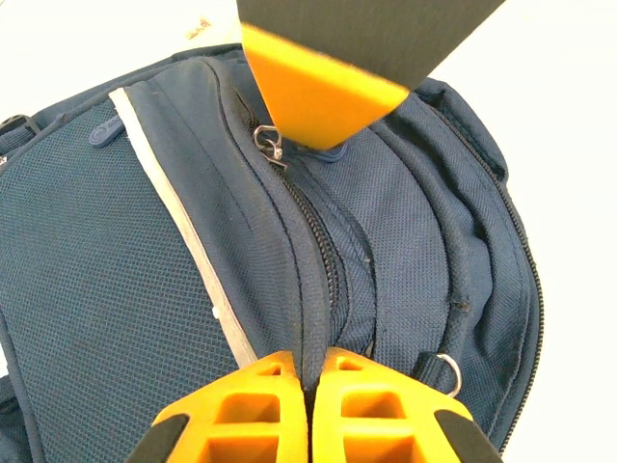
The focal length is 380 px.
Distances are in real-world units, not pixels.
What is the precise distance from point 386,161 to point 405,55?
58mm

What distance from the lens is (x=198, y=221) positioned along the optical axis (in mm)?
126

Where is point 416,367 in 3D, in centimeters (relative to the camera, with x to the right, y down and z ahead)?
(3.2, 3.9, 10.5)

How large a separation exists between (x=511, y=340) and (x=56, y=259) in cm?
17.8

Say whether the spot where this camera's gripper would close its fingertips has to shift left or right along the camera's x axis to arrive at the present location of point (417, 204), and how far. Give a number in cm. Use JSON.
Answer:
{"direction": "right", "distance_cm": 3.6}

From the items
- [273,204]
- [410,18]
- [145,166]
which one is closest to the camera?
[410,18]

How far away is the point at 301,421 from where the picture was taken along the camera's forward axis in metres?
0.06

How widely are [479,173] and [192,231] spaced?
107 millimetres

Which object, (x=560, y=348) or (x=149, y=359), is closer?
(x=149, y=359)

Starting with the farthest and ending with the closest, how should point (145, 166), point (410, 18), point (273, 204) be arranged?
point (145, 166) > point (273, 204) > point (410, 18)

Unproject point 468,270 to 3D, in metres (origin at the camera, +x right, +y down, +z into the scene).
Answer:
(0.050, 0.013, 0.114)

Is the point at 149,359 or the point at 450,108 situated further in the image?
the point at 450,108

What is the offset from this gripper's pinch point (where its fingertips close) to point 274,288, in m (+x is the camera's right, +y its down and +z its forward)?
(-0.009, -0.019, 0.004)

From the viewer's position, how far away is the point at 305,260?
0.09 m

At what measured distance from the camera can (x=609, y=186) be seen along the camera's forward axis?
22.8cm

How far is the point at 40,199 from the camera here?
17.0 cm

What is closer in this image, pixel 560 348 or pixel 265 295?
pixel 265 295

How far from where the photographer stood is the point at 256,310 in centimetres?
10.7

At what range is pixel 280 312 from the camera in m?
0.10

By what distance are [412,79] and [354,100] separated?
0.01 metres

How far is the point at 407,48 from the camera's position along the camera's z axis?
0.07m

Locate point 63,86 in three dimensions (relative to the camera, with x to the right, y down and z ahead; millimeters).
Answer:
(-232, -137, 357)

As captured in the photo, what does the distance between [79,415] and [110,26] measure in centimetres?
39.2

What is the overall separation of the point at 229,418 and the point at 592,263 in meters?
0.23

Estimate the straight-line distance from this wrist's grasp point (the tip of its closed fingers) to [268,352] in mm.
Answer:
15

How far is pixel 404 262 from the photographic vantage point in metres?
0.11

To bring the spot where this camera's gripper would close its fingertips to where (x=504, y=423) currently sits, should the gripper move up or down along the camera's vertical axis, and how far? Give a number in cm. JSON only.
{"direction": "down", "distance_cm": 3.3}
